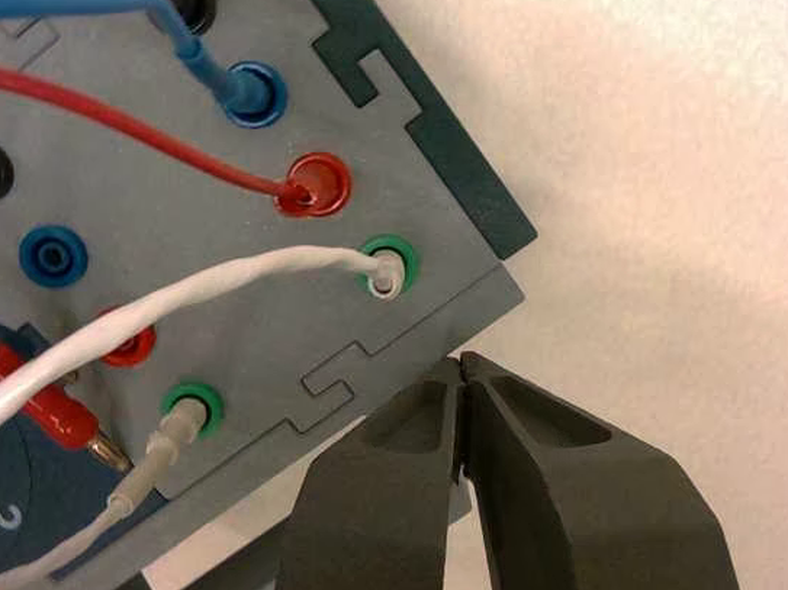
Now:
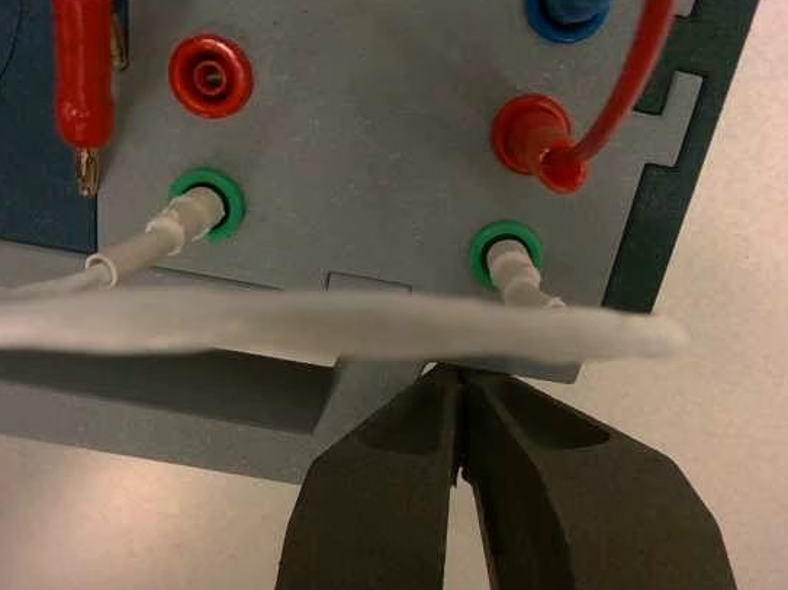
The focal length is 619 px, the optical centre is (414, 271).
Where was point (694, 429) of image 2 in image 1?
hidden
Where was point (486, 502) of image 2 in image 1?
on the gripper
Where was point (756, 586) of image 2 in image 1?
out of view
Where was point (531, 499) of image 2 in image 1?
on the gripper
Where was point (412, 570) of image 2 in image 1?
on the gripper
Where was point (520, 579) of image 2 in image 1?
on the gripper
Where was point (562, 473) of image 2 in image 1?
on the gripper
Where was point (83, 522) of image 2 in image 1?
out of view
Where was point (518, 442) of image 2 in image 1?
on the gripper
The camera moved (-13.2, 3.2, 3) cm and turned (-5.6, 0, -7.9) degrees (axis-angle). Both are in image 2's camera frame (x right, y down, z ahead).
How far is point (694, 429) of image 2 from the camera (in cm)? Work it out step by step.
Match in image 1: hidden, so can't triangulate
Depth ≈ 22.6 cm
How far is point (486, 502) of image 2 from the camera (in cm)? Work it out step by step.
Match in image 1: it moves with the camera, so can't triangulate
Depth ≈ 11.2 cm
